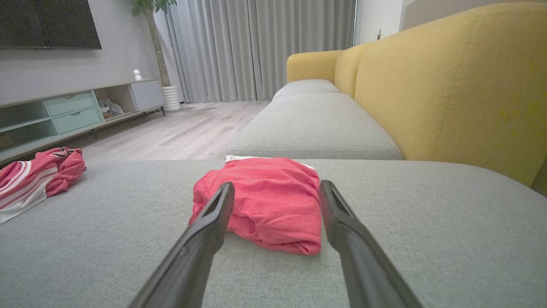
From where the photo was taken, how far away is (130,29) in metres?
2.689

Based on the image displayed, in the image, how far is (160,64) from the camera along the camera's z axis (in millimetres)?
2989

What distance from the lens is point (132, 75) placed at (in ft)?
9.058

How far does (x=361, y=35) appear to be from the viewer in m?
2.568

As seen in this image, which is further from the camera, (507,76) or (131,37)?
(131,37)

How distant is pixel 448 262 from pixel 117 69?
3419 mm

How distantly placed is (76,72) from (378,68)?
2807mm

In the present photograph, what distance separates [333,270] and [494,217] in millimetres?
238

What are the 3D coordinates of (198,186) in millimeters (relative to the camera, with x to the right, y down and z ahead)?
(-97, 20, 270)

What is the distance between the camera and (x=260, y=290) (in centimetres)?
19.6

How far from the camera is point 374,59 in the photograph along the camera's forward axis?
103.6 centimetres

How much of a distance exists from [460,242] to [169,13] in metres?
4.460

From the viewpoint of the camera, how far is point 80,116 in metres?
1.843

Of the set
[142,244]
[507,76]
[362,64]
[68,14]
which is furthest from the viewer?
[68,14]

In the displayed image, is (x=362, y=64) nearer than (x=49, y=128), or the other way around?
(x=362, y=64)

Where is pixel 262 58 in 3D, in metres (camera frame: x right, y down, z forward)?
(-0.181, -1.822, 3.394)

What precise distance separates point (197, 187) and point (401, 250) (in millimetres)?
250

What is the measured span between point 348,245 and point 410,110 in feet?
2.277

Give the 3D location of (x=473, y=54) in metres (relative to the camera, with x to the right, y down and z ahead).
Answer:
(0.427, -0.249, 0.429)

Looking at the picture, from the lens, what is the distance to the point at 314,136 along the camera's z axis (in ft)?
2.169

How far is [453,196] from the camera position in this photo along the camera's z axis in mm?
306

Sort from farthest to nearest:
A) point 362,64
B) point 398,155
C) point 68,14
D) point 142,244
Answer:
point 68,14 > point 362,64 > point 398,155 > point 142,244

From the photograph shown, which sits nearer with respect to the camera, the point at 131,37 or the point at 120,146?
the point at 120,146
